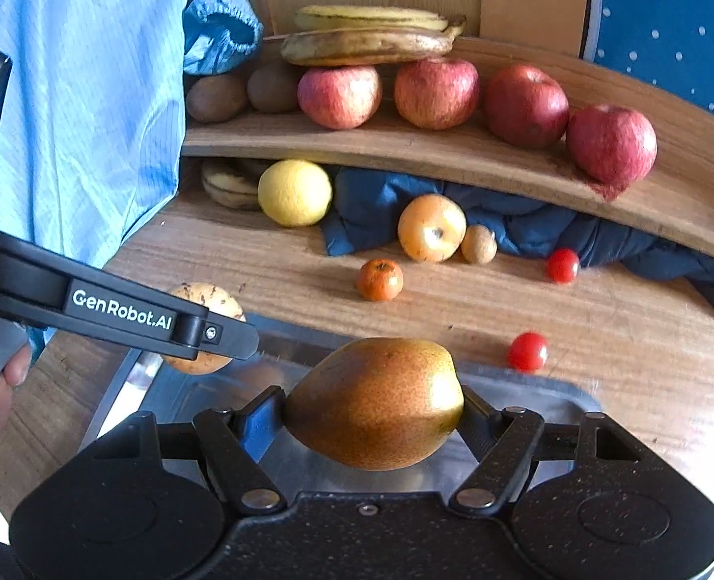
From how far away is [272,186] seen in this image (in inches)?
10.78

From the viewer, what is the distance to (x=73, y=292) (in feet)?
0.265

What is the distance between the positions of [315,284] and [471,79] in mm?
192

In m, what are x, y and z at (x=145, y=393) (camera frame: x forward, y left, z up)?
(0.215, 0.146, -0.069)

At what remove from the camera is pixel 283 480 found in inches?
7.03

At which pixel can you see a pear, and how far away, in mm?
(374, 402), 106 mm

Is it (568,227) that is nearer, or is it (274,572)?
(274,572)

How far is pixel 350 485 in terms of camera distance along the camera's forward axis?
17.4cm

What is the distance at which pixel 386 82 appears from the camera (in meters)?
0.264

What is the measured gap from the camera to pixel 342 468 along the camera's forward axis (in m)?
0.181

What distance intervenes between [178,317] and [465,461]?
15.7cm

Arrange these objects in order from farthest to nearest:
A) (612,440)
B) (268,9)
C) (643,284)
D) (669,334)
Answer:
1. (268,9)
2. (643,284)
3. (669,334)
4. (612,440)

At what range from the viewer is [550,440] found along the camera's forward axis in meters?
0.081

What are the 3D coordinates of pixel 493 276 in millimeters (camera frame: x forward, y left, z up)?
(257, -100, 10)

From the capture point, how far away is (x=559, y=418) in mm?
178

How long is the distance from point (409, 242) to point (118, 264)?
0.273 metres

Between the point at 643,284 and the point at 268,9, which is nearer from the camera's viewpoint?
the point at 643,284

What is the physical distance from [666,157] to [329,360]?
34.4 centimetres
